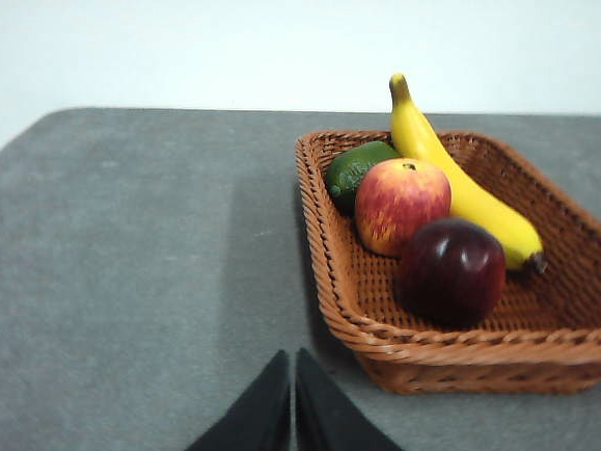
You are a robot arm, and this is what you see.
Input: The gripper needs to line up with the green fruit @ (357, 167); what side-to-side move does that take, in cm? No need to be exact. Tell me briefly.
Output: About 5 cm right, I think.
Input: The gripper needs to line up with the brown wicker basket @ (369, 324); what side-to-side move does that take, in cm? No need to be exact. Tell me briefly.
Output: About 3 cm right, I think.
Input: The gripper needs to line up with the yellow banana @ (458, 189); what side-to-side move does that take, in cm? No need to be exact. Tell me briefly.
Output: About 13 cm right, I think.
Input: The gripper needs to line up with the red-orange round fruit @ (403, 204); what side-to-side move does that take, in cm? No need to be exact. Tell me briefly.
Output: About 7 cm right, I think.
Input: The gripper needs to line up with the dark maroon plum @ (452, 268); what side-to-side move does that take, in cm? No need to be exact. Tell me briefly.
Output: About 9 cm right, I think.
Input: How far forward until the jaws are level with the brown wicker basket @ (369, 324), in cm? No need to be exact. Tell me briefly.
Output: 9 cm along the approach axis.
Input: how far forward along the gripper's pointing direction is the green fruit @ (357, 167) relative to the finger tips
In cm, please. No need to be exact. Tell me briefly.
Output: About 28 cm, forward only.
